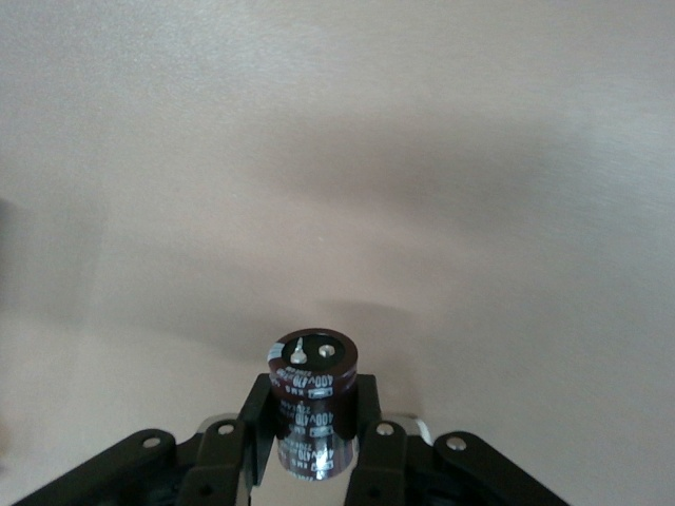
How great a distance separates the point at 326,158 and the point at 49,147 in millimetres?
119

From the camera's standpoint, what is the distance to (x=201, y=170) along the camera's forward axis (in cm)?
17.3

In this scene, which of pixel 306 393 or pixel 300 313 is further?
pixel 300 313

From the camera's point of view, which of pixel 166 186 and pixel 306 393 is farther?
pixel 166 186

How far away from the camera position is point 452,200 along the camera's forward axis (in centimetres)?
17.3

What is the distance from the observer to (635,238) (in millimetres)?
174

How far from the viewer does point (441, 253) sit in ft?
0.594

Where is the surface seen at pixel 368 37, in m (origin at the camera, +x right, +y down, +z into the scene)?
(0.010, -0.083, 0.153)

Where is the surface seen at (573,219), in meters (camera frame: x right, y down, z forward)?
(0.099, -0.016, 0.173)

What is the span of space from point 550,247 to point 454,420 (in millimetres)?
101

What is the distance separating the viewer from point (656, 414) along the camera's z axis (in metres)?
0.205

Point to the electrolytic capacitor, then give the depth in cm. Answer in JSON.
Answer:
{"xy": [313, 373], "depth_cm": 13.2}

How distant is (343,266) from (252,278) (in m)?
0.043

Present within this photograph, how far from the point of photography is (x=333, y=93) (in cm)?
16.0

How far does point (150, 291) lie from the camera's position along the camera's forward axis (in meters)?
0.194

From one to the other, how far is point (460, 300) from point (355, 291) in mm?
48

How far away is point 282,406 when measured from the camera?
0.138 metres

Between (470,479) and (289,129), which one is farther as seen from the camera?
(289,129)
